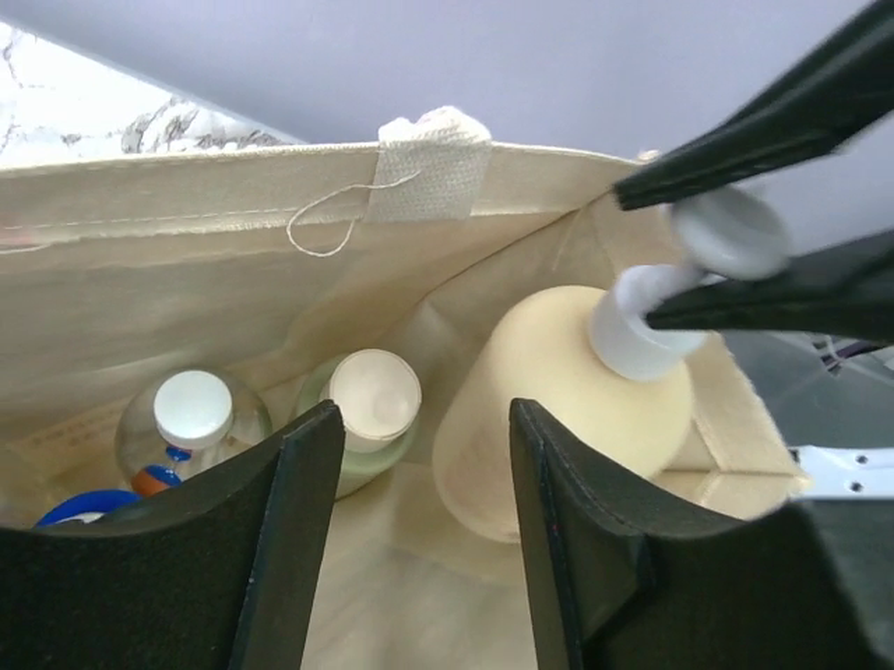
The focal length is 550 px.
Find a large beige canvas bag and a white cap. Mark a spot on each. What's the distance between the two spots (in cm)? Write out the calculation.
Large beige canvas bag: at (147, 265), depth ≈ 17.7 cm
White cap: at (193, 404), depth ≈ 23.0 cm
Offset in the image plane ≈ 5.2 cm
Depth offset = 23.0 − 17.7 = 5.3 cm
Total distance = √(offset in the image plane² + depth offset²) = √(5.2² + 5.3²) = 7.4 cm
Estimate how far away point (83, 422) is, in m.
0.29
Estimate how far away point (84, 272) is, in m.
0.17
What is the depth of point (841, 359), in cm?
66.9
